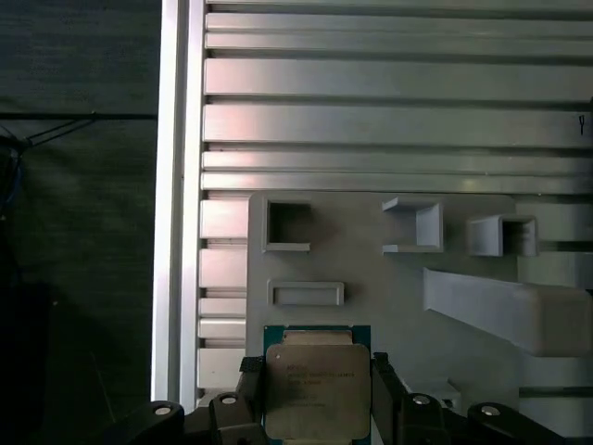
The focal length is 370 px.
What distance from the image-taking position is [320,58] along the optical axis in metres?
0.311

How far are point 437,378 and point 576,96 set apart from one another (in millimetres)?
265

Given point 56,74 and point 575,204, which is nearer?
point 575,204

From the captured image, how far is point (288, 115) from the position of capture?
0.306 m

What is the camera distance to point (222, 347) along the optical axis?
296 millimetres

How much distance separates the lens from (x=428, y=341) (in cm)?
29.1

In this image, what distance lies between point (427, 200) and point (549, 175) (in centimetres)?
13.6

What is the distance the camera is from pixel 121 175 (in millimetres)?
1160

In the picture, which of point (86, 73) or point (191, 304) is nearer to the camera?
point (191, 304)

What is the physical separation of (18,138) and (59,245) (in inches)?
13.13

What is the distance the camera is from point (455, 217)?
298mm

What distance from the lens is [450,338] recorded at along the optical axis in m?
0.292

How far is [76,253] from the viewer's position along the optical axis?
1.135m

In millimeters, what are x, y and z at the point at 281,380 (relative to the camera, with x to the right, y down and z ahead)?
(-5, 62, 148)

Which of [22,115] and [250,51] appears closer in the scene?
[250,51]

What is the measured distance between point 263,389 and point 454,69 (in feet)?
0.976

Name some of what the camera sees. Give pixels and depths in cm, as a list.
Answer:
- slatted desk [371, 82]: 30.9 cm
- grey fixture plate [371, 277]: 29.3 cm
- cpu [319, 389]: 14.8 cm

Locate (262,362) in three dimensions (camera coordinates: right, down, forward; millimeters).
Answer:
(-13, 55, 148)
